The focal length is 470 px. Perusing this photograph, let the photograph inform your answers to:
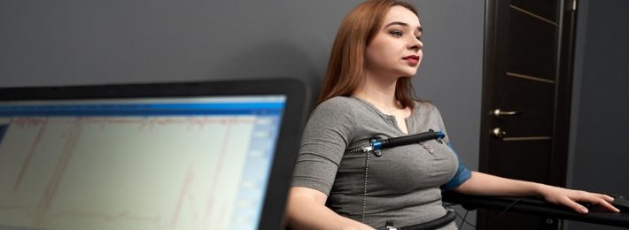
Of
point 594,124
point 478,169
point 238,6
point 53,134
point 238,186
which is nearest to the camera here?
point 238,186

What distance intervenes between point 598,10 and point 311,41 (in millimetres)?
2271

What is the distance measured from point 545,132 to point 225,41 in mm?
2147

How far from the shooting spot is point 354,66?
1101mm

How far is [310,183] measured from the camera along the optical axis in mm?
900

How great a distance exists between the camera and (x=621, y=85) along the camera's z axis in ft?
8.68

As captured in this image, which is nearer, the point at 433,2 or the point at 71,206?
the point at 71,206

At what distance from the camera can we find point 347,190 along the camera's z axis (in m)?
1.04

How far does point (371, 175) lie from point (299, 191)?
19 centimetres

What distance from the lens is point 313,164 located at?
924 mm

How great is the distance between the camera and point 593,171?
8.96 feet

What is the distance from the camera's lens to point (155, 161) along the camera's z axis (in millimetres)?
428

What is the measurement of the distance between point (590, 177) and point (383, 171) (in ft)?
7.52

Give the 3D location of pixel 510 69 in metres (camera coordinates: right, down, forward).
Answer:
(0.91, -0.21, 2.18)

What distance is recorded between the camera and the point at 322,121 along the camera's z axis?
99cm

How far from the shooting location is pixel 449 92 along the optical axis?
69.8 inches

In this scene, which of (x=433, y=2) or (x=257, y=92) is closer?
(x=257, y=92)

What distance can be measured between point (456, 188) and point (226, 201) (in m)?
1.00

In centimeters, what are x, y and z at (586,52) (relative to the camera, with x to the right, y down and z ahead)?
(158, -36, 275)

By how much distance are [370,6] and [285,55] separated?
0.78ft

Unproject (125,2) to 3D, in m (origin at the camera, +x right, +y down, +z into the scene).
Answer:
(-0.32, -0.19, 0.81)

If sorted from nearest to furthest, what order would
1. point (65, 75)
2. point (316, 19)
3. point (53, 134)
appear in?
1. point (53, 134)
2. point (65, 75)
3. point (316, 19)

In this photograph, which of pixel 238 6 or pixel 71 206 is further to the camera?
pixel 238 6
